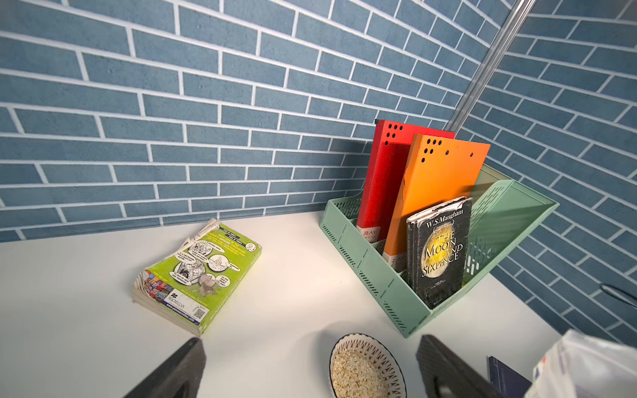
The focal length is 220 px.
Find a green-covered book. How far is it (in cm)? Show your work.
Location: (184, 288)
Edges: (171, 254), (229, 296)
Size in pixels = sqrt((229 - 171)^2 + (296 - 254)^2) = 72 px
Actual size: about 12.2 cm
Depth = focal length * actual size / size in pixels = 220 * 12.2 / 72 = 37.3 cm
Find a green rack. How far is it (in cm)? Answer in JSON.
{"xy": [512, 209], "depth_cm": 48.4}
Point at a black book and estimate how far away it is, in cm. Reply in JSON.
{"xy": [439, 226], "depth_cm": 41.4}
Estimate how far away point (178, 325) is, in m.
0.336
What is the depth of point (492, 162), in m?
0.717
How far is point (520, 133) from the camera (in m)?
0.658
